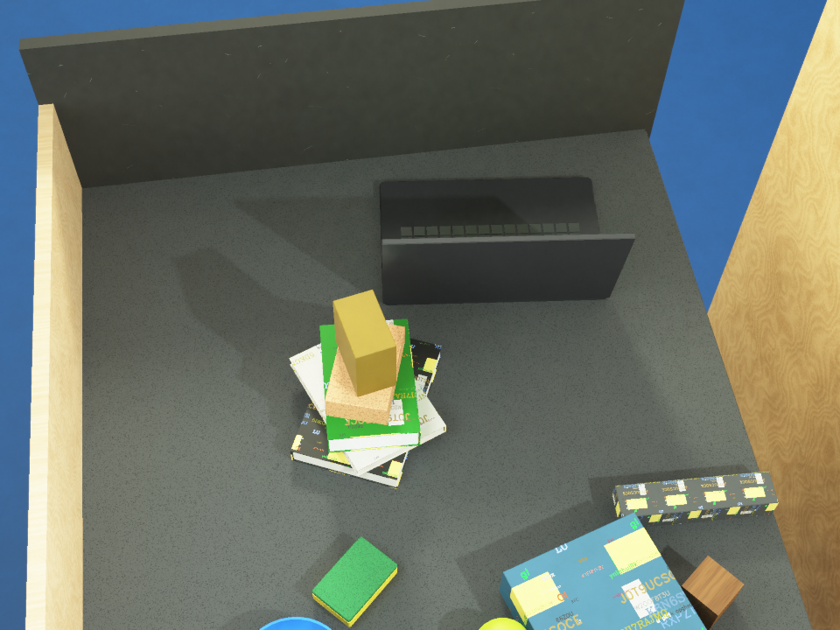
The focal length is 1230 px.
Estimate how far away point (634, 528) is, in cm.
149.6
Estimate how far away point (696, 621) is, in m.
1.433
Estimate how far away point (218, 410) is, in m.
1.648
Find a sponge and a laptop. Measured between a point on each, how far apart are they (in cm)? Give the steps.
Sponge: at (354, 581), depth ≈ 149.3 cm
Laptop: at (495, 256), depth ≈ 160.0 cm
Offset in the image plane ≈ 43.7 cm
Depth offset = 160.0 - 149.3 = 10.7 cm
Distance = √(offset in the image plane² + depth offset²) = √(43.7² + 10.7²) = 45.0 cm
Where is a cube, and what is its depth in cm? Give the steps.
Location: (710, 591)
Edge pixels: (694, 608), (726, 571)
Size in pixels = √((726 - 694)² + (608 - 571)²) = 49 px
True size ≈ 5.9 cm
Depth = focal length × true size / size in pixels = 1230 × 5.9 / 49 = 148.1 cm
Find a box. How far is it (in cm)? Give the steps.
Location: (696, 499)
Edge pixels: (612, 508), (774, 492)
Size in pixels = √((774 - 612)² + (508 - 492)²) = 163 px
True size ≈ 20.6 cm
Depth = focal length × true size / size in pixels = 1230 × 20.6 / 163 = 155.4 cm
